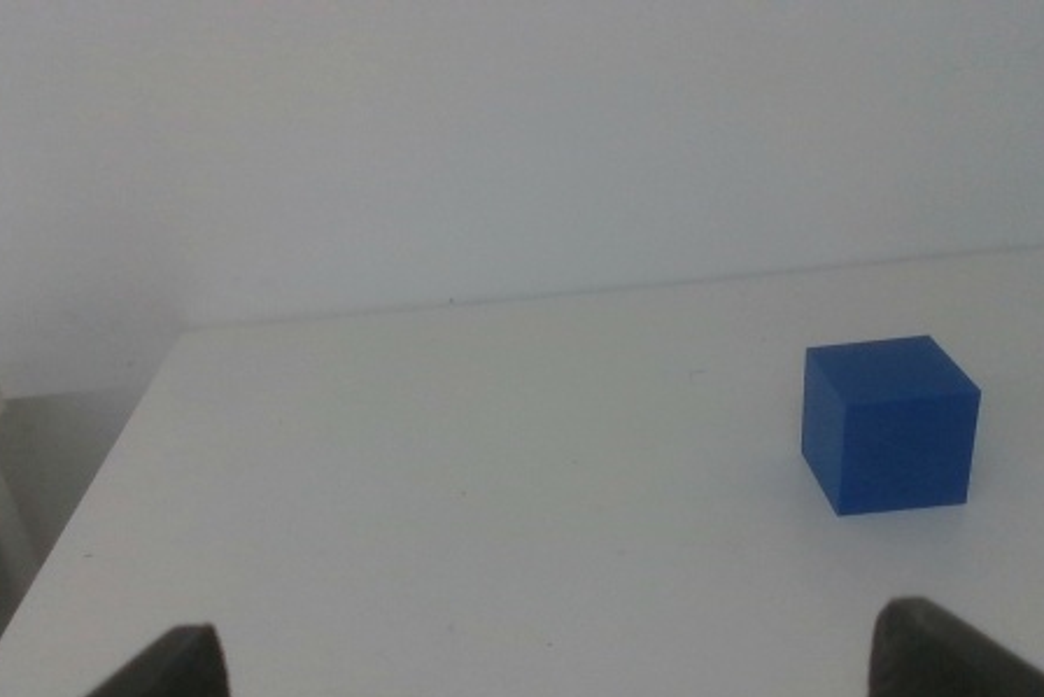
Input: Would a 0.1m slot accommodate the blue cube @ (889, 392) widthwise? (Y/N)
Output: Y
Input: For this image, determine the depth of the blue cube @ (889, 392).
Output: That's 0.382m.
